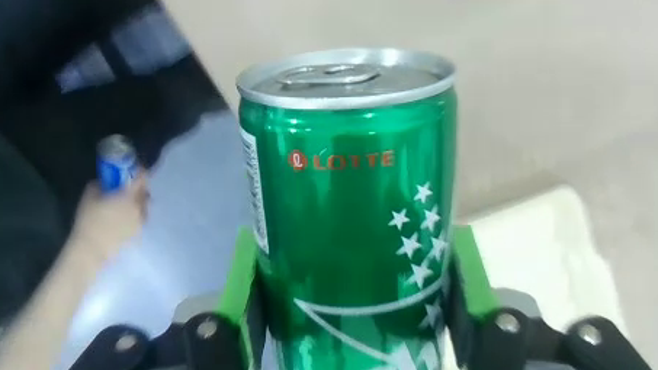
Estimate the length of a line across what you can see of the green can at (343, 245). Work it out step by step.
Actual size ≈ 4.5 cm
Endpoints: (258, 252), (449, 238)
Size in the image = √((449 - 258)² + (252 - 238)²) = 192 px
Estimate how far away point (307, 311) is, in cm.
11.6
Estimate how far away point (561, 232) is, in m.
0.37
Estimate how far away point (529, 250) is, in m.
0.38
